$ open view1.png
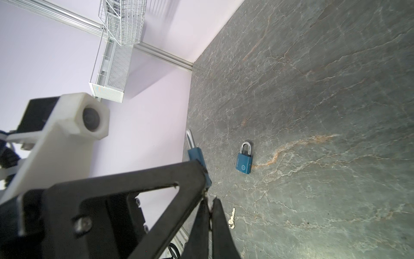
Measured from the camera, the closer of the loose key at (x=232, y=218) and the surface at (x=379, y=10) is the surface at (x=379, y=10).
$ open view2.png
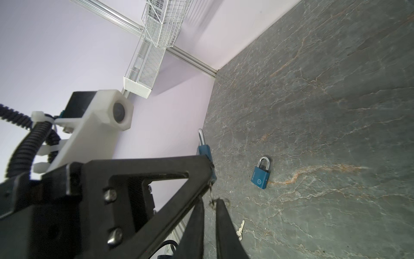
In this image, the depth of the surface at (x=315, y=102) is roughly two hundred seventy-five millimetres.
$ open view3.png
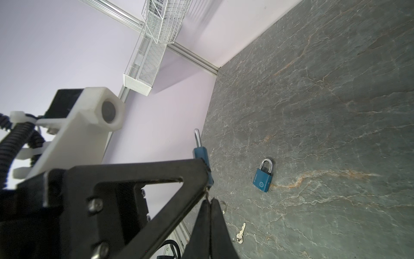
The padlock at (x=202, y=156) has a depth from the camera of one hundred one millimetres.
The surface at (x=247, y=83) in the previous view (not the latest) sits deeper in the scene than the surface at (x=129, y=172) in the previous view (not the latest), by four hundred five millimetres.
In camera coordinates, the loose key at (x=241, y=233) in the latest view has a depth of three hundred thirty-two millimetres.
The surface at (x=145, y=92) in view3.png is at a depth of six hundred twenty-one millimetres.
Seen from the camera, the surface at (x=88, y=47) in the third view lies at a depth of six hundred millimetres.
